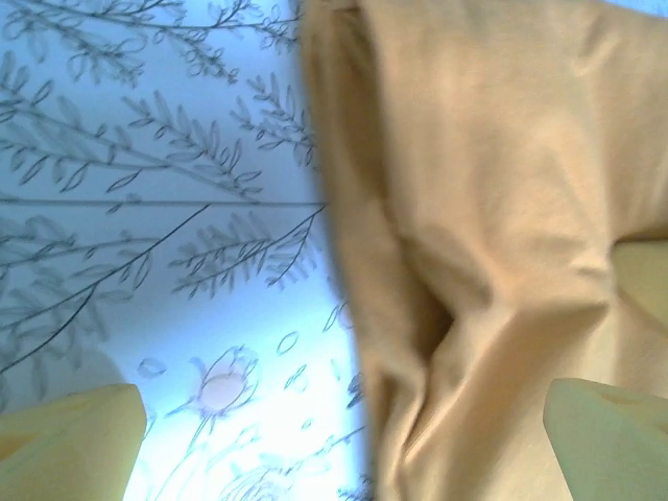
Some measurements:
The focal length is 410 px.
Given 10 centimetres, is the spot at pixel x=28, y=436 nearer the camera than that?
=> Yes.
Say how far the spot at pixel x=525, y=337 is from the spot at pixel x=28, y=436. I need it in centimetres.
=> Approximately 14.0 centimetres.
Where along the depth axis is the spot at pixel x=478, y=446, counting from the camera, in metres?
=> Around 0.139 metres.
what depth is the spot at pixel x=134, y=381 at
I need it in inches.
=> Looks like 3.9 inches.
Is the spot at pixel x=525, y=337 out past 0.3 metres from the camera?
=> No.
